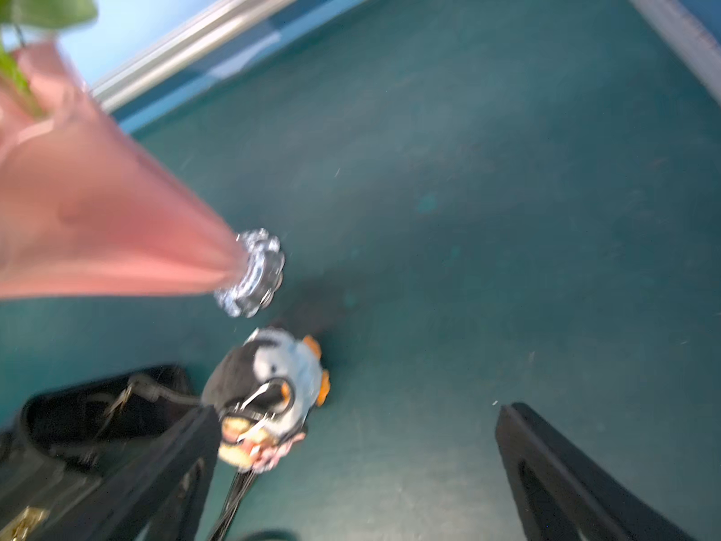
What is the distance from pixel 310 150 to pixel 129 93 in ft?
1.09

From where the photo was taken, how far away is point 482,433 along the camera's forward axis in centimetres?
23.8

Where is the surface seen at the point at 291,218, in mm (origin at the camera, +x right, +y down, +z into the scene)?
(-81, -57, 350)

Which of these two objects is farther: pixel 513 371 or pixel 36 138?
pixel 513 371

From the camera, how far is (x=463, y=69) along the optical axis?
1.093ft

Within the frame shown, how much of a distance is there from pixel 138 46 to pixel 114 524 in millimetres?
565

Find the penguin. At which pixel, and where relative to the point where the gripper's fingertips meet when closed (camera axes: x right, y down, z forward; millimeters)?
(270,375), offset (-64, 19, 115)

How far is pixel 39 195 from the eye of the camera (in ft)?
0.46

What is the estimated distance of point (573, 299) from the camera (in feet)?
0.80

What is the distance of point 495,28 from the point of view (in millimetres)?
335

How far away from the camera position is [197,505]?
0.08 metres

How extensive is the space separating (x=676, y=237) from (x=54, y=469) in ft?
1.64

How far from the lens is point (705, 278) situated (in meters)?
0.23

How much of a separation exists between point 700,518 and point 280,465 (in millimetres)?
292

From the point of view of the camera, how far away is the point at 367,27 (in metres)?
0.40

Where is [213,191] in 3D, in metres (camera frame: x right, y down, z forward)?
(-0.200, -0.100, 0.403)

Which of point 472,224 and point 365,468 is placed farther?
point 472,224

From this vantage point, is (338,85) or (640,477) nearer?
(640,477)
